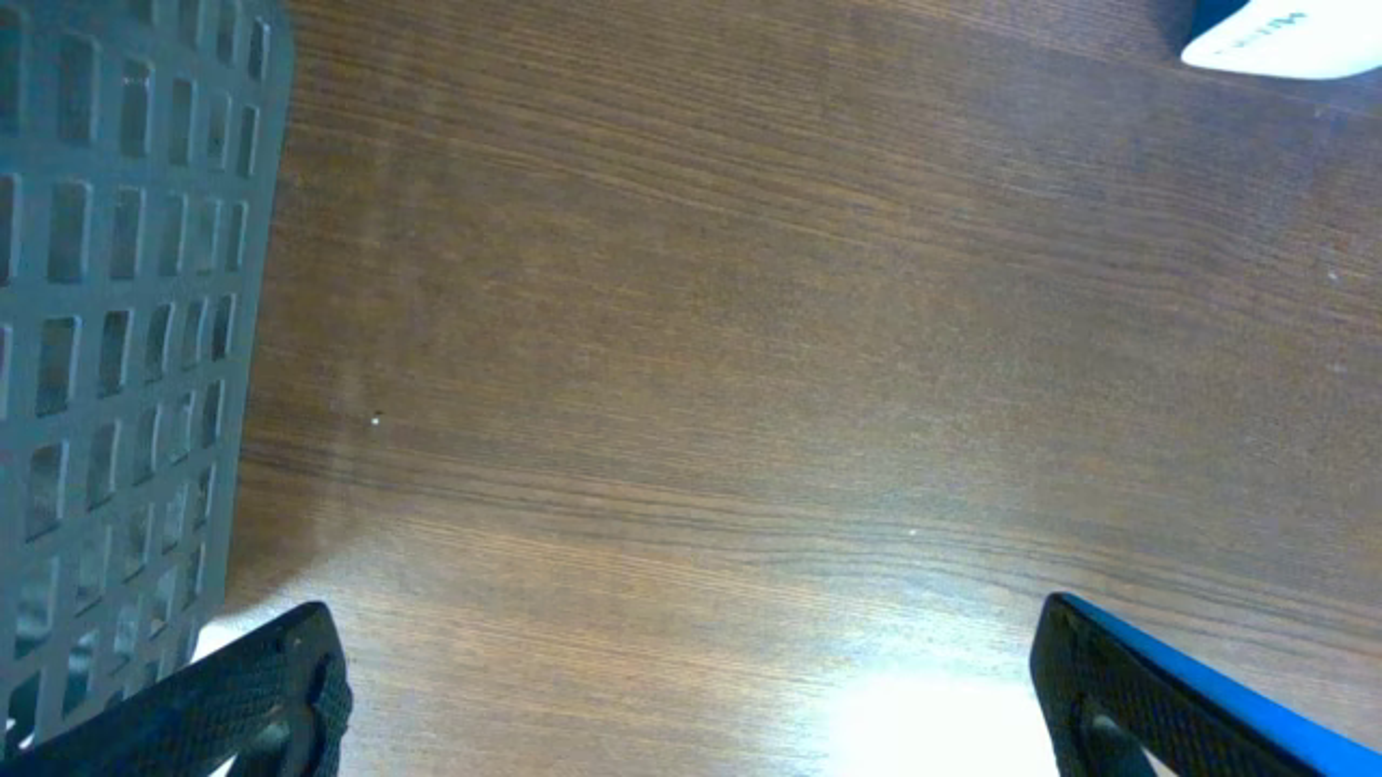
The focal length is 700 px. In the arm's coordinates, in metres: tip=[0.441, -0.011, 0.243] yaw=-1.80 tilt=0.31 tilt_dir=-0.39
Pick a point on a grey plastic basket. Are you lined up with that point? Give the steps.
Grey plastic basket: at (141, 78)
Spot straight below the gripper: (666, 382)
Offset right in the picture ≈ -0.163 m
Offset up in the picture ≈ 0.110 m
Picture right, in the arm's axes = (cos(yaw), sin(yaw)) = (cos(-1.80), sin(-1.80)) = (-0.227, -0.974)
Picture up, in the arm's axes = (-sin(yaw), cos(yaw)) = (0.974, -0.227)
Move = offset right * picture right + offset up * picture up = -0.163 * (-0.227, -0.974) + 0.110 * (0.974, -0.227) = (0.144, 0.134) m
Goal = tip + move = (0.441, -0.011) + (0.144, 0.134) = (0.585, 0.123) m
Distance to move = sqrt(0.144^2 + 0.134^2) = 0.197 m
Lined up (within 0.02 m)? 0.197 >= 0.02, so no
